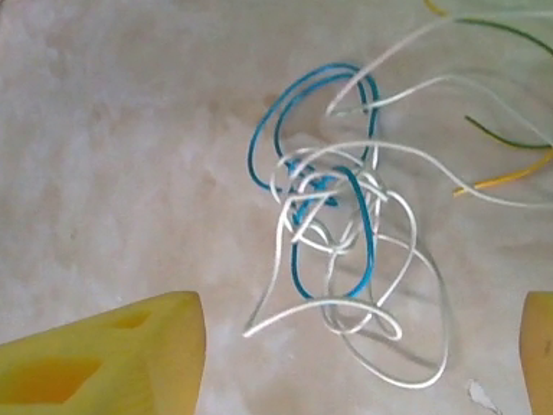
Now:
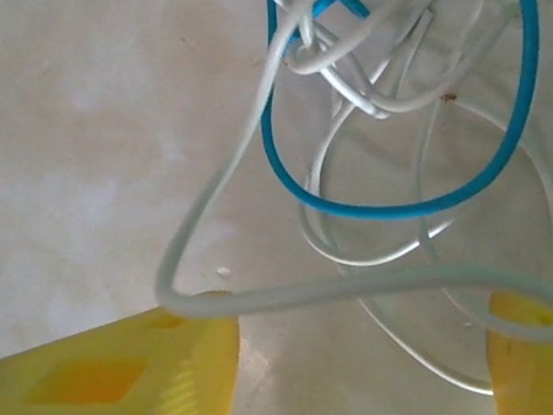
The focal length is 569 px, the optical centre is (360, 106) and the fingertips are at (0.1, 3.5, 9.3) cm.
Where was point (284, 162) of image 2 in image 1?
[305, 287]
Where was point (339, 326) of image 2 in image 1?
[350, 374]
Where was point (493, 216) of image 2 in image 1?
[413, 293]
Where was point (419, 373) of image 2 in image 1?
[393, 390]
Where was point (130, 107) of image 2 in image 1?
[234, 277]
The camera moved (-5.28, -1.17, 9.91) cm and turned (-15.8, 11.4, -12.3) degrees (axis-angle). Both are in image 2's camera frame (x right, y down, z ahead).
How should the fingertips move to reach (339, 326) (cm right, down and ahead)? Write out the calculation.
Same point in image 1: (350, 374)
Lens distortion: small
With the camera's turn undone = (350, 374) rotated by (15.8, -11.4, 12.3) degrees = (202, 187)
Disparity in y = 187 - 326 = -139 px
Pixels from centre = 187 - 106 = 81 px
Depth = (focal length * move down - pixels from centre * move ahead) / disparity = (569 * (-1.17) - 81 * 9.91) / (-139) = (-665.73 - 802.71) / (-139) = -1468.44 / (-139) = 10.6 cm
Right of the camera = (x - centre x) * depth / focal length = (339 - 360) * 10.6 / 569 = -0.4 cm
Down from the camera = (y - centre y) * depth / focal length = (326 - 106) * 10.6 / 569 = 4.1 cm
From the fingertips = (right, down, depth) - fingertips = (-0.4, 4.1, 10.6) - (0.1, 3.5, 9.3) = (-0.5, 0.6, 1.3) cm
If I closed now, would that point be between the fingertips? maybe
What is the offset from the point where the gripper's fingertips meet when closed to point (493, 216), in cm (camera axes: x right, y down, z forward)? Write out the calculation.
Same point in image 1: (413, 293)
Lens distortion: small
With the camera's turn undone = (413, 293) rotated by (15.8, -11.4, 12.3) degrees = (277, 126)
Disparity in x = 277 - 493 = -216 px
Pixels from centre = 277 - 360 = -83 px
Depth = (focal length * move right - pixels from centre * move ahead) / disparity = (569 * (-5.28) - (-83) * 9.91) / (-216) = (-3004.32 - (-822.53)) / (-216) = -2181.79 / (-216) = 10.1 cm
Right of the camera = (x - centre x) * depth / focal length = (493 - 360) * 10.1 / 569 = 2.4 cm
Down from the camera = (y - centre y) * depth / focal length = (216 - 106) * 10.1 / 569 = 2.0 cm
From the fingertips = (right, down, depth) - fingertips = (2.4, 2.0, 10.1) - (0.1, 3.5, 9.3) = (2.3, -1.5, 0.8) cm
If I closed now, would that point be between the fingertips? maybe
